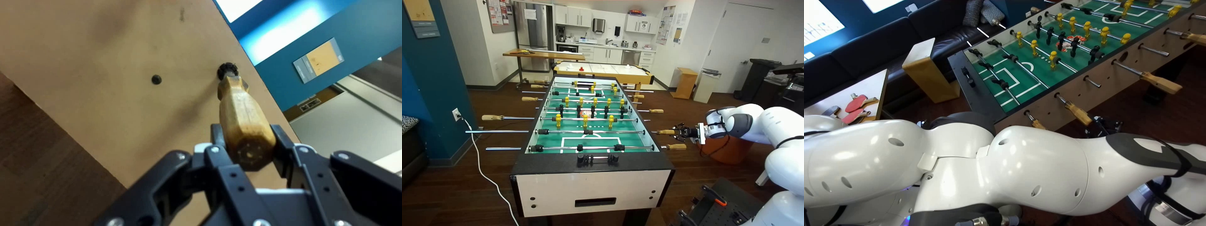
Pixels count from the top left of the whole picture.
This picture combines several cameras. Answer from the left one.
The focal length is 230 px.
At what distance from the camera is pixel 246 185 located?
0.297 ft

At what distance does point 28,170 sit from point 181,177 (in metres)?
1.152

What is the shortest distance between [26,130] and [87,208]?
450mm

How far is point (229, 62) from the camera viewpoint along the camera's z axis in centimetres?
30.5

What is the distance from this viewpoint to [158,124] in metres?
0.347

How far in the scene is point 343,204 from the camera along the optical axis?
0.079 meters

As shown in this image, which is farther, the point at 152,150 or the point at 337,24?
the point at 337,24

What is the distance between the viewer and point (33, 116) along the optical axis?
1090mm

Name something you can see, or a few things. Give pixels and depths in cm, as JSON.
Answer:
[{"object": "handle", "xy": [243, 116], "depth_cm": 15.2}]

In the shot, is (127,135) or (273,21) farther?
(273,21)

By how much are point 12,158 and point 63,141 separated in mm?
220

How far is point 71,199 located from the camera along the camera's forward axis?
3.452 ft

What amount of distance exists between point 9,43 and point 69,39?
8.3cm

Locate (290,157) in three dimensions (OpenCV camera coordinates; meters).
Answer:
(0.049, 0.025, 0.130)

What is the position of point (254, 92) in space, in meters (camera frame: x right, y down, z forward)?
(0.072, -0.030, 0.320)

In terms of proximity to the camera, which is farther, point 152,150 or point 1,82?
point 1,82

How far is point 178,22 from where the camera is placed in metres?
0.287

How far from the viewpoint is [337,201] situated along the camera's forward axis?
8.1 centimetres
